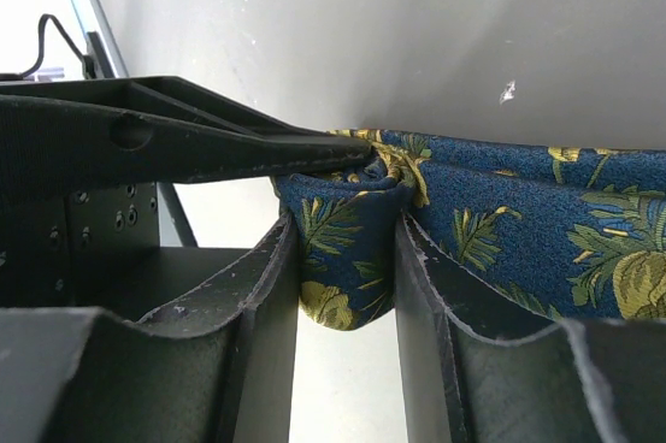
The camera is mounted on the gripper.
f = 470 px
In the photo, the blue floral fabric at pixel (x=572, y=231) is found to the right of the gripper.
